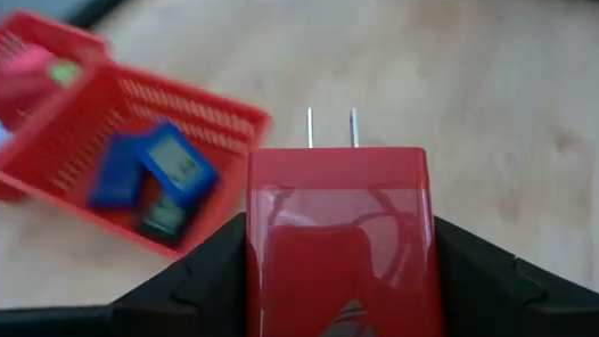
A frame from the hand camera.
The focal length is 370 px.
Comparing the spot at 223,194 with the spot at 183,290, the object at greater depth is the spot at 223,194.
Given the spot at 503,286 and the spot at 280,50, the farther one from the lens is the spot at 280,50.
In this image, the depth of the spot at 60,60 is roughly 12.7 in.
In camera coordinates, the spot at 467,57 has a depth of 13.7 in.
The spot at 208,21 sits 15.2 in from the camera.
